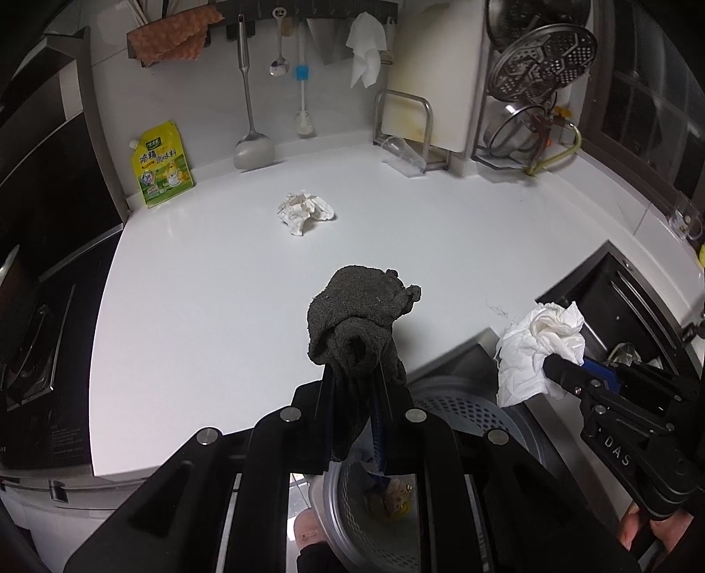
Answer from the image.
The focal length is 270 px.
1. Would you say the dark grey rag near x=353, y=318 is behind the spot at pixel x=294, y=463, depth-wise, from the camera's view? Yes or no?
yes
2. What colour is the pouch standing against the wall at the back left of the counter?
The pouch is mostly yellow and green.
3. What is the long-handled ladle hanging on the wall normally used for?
Scooping and serving soup or other food
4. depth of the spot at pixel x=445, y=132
448 mm
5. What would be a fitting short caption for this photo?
Grippers tidying a kitchen counter
